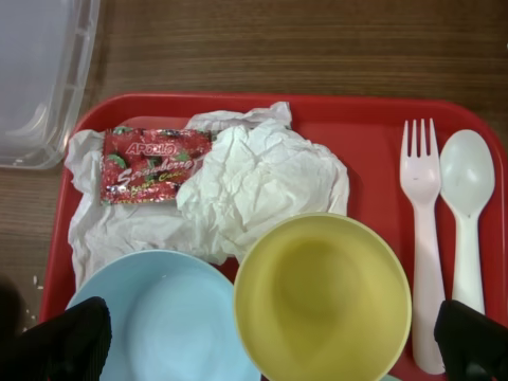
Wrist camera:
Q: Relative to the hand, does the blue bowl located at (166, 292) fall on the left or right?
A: Should be left.
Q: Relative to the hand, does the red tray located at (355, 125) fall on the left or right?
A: Should be right.
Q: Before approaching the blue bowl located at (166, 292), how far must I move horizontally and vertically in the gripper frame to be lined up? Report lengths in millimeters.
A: The gripper should go 73mm left and 90mm down.
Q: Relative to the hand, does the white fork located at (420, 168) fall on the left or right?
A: Should be right.
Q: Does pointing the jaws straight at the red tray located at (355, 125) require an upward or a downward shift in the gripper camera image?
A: Direction: up.
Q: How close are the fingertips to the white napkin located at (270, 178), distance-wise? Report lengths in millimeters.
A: Roughly 136mm.
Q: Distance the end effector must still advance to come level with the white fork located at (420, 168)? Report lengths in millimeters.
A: Estimated 140mm.
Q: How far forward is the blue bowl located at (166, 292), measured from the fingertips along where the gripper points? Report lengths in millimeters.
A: Close to 112mm.
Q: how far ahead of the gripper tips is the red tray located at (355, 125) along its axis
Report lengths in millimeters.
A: 165mm forward.
